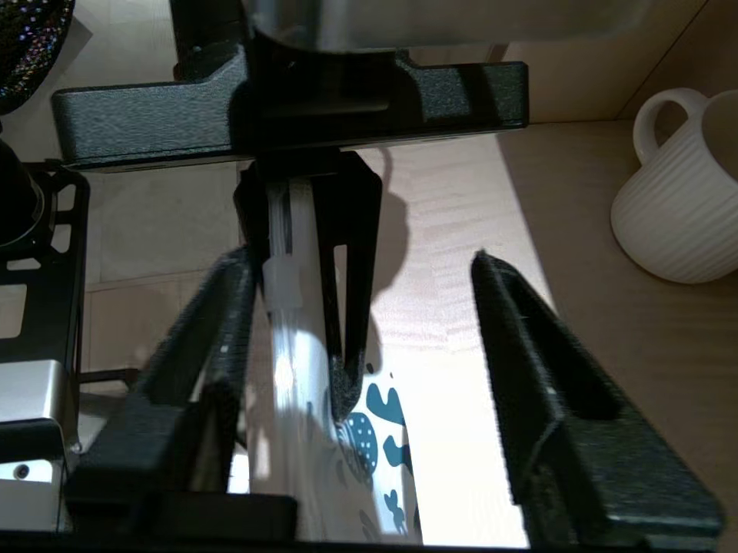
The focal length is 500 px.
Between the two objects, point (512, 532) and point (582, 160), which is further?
point (582, 160)

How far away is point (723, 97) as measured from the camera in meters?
0.318

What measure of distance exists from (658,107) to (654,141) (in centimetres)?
2.3

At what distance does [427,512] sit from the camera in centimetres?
27.5

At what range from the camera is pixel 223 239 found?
3.998 ft

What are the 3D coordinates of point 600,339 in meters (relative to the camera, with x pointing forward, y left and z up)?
(0.338, -0.151, -0.042)

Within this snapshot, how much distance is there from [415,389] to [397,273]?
0.262ft

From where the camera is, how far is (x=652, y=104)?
1.185ft

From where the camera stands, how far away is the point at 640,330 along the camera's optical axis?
34.5 centimetres

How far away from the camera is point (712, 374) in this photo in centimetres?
33.7

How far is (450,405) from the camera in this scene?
304 mm

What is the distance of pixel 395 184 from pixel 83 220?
0.341 m

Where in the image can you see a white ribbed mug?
[714,185]

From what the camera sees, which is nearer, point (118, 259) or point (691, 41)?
point (691, 41)

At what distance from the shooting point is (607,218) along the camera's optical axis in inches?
15.07

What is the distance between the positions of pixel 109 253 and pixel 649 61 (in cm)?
117.4

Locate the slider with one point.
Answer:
(282, 283)

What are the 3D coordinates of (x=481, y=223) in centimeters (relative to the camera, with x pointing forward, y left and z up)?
(36.7, -8.0, 3.9)

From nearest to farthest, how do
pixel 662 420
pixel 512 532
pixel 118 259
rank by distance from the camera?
pixel 512 532, pixel 662 420, pixel 118 259
